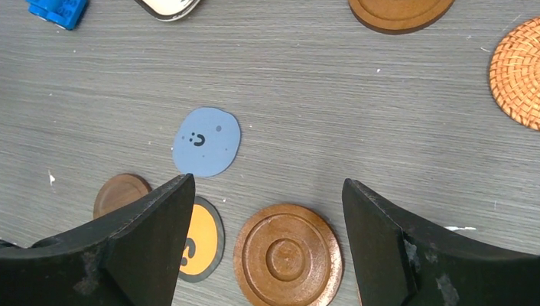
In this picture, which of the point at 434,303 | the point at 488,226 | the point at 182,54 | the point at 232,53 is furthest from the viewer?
the point at 182,54

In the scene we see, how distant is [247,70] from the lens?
1.247 feet

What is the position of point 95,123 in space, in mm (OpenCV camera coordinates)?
(-237, -40, 447)

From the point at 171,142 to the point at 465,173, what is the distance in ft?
1.026

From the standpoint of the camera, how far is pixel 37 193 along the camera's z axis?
46.3cm

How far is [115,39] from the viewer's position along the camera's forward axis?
45.9 centimetres

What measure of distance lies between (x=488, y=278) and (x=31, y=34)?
26.10 inches

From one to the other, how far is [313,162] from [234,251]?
0.401ft

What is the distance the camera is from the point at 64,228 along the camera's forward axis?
1.429 feet

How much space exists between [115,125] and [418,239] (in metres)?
0.431

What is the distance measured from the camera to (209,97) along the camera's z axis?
39.1 centimetres

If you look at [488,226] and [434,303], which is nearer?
[434,303]

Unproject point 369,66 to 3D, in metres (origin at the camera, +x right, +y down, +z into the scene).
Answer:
(0.101, -0.088, 0.334)

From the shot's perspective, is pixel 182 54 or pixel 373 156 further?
pixel 182 54

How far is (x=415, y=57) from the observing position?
31.9 centimetres

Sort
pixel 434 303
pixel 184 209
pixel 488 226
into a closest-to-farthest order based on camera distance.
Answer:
1. pixel 434 303
2. pixel 184 209
3. pixel 488 226

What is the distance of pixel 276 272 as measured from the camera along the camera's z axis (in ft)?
1.075

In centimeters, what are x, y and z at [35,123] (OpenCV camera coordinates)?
(-34.8, -4.4, 48.7)

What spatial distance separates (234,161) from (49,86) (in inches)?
13.15

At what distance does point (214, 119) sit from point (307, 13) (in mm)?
159

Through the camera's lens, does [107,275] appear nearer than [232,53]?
Yes

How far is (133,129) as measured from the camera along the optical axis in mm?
423

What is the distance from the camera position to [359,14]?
338 millimetres
